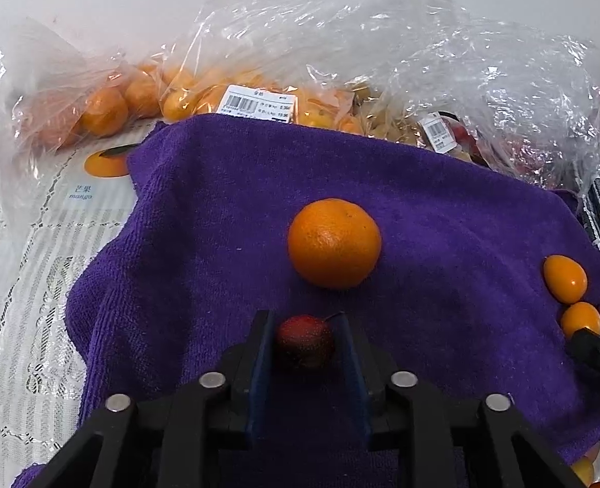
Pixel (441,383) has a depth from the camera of 127mm.
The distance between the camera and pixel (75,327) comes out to 92mm.
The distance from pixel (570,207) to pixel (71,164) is 449mm.
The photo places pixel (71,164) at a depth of 178mm.
